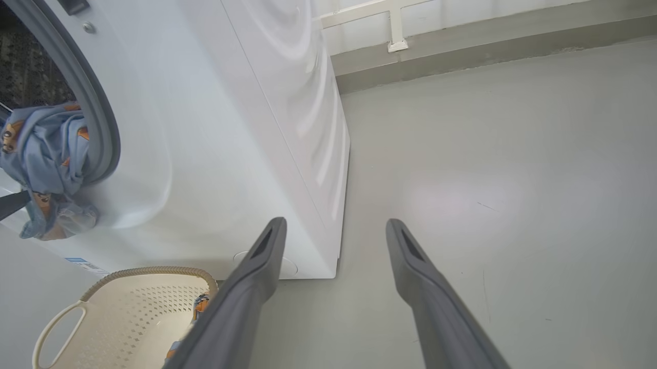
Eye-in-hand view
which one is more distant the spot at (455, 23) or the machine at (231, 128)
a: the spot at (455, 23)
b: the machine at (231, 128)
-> a
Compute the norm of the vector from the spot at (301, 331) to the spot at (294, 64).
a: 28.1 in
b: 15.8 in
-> b
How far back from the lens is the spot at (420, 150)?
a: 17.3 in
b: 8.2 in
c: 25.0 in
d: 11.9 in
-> c
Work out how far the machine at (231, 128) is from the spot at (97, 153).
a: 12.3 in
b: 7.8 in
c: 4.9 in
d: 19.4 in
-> b
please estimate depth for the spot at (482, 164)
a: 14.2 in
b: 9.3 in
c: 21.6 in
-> c
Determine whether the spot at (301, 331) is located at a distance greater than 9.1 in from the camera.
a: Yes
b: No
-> a
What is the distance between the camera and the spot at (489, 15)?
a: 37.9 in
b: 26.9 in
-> a
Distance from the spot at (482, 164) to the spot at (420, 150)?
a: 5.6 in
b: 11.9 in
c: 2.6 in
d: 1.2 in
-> a
